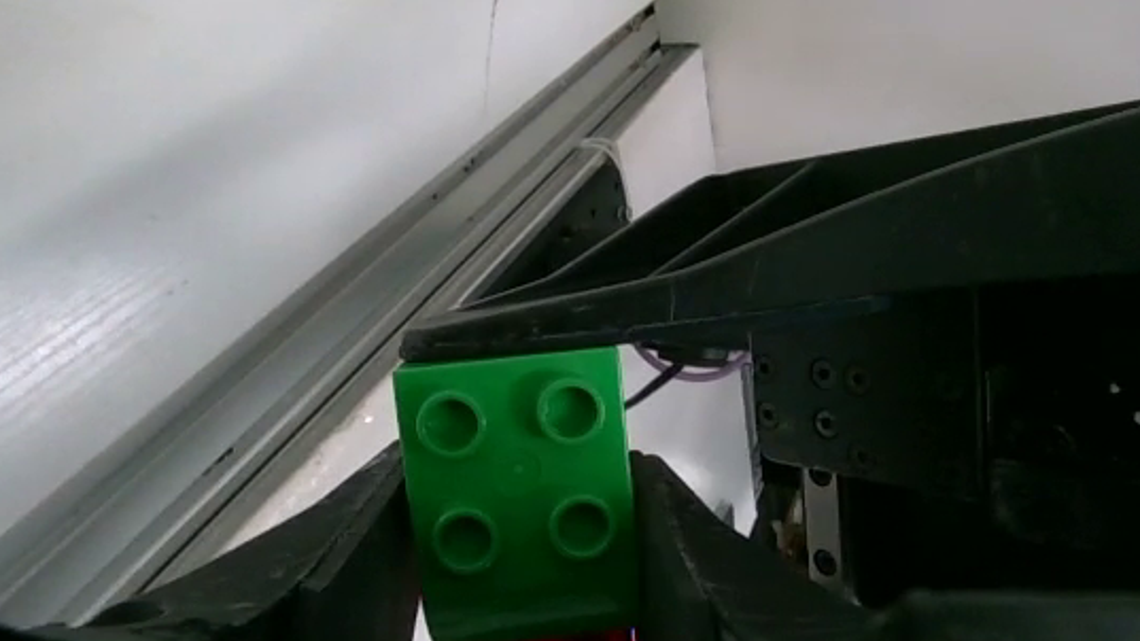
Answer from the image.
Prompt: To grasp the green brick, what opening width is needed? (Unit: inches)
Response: It's about 1.3 inches across.

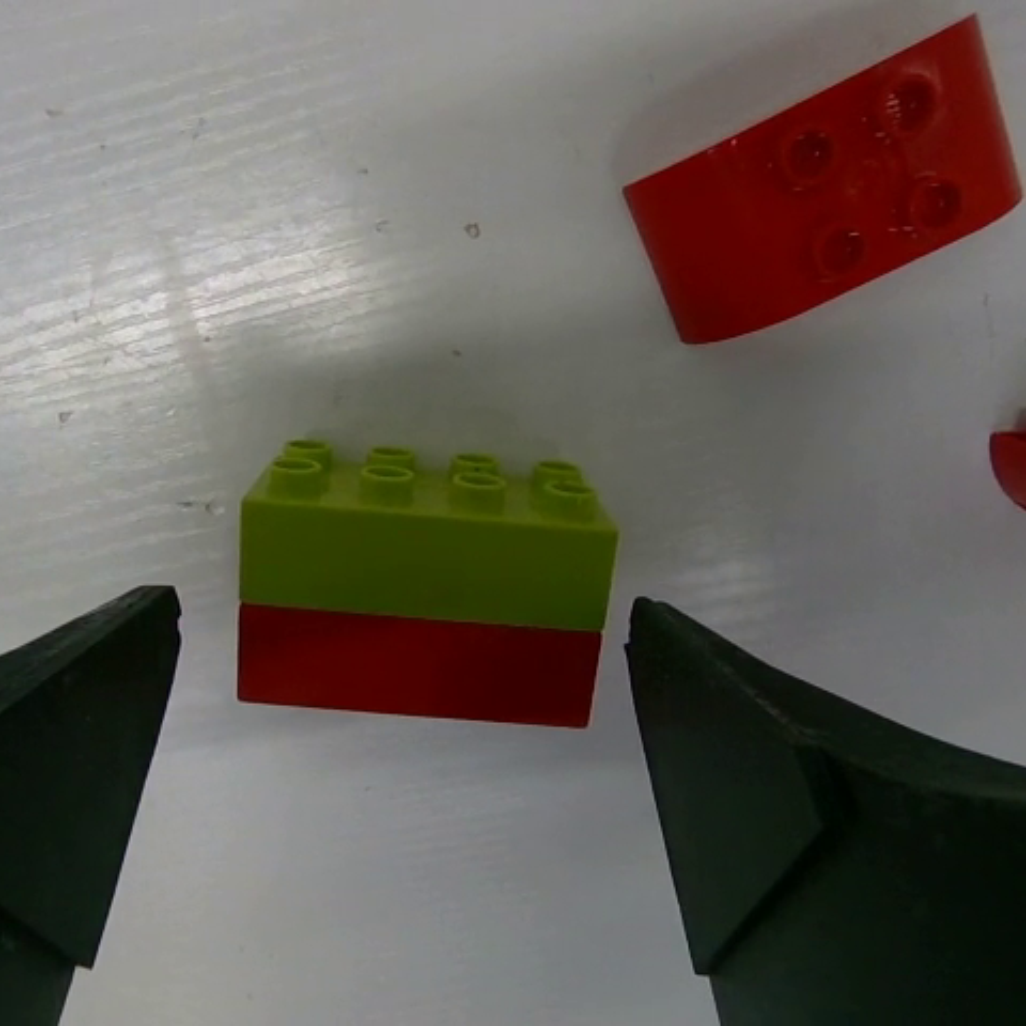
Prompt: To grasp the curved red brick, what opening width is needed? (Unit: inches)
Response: It's about 1.2 inches across.

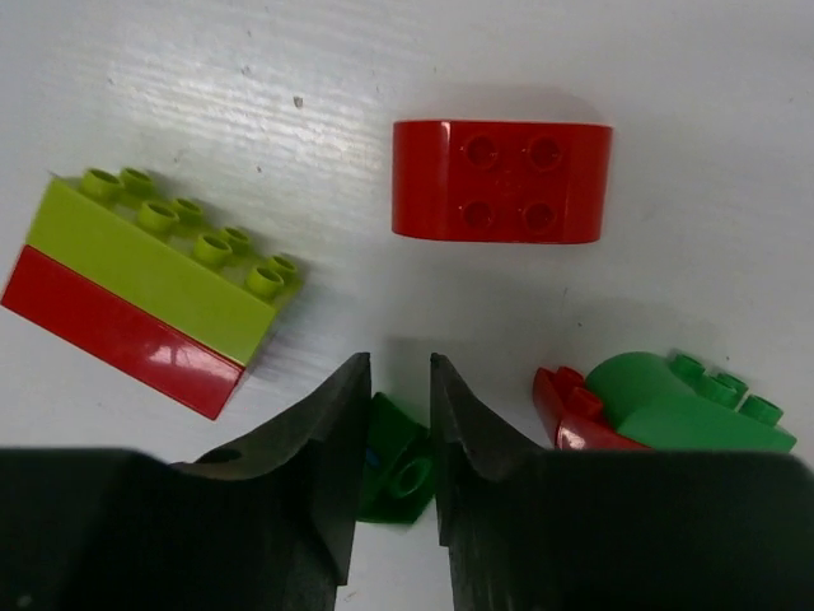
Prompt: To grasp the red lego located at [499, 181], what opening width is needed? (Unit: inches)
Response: It's about 1.2 inches across.

